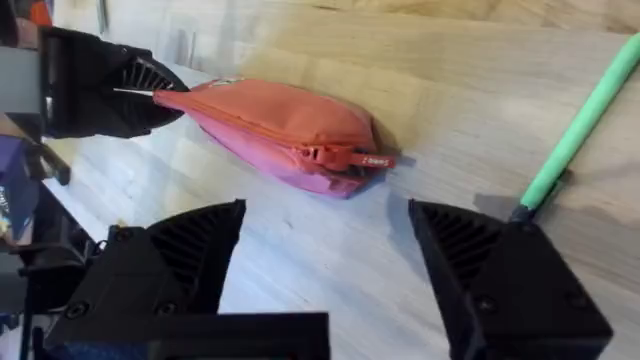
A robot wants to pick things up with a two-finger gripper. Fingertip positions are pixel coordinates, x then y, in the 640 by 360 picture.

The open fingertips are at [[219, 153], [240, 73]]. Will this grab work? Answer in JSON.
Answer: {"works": true}

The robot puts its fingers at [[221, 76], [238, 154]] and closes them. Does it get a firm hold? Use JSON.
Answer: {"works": false, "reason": "slips"}

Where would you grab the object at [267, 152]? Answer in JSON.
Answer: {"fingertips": [[225, 165], [251, 71]]}

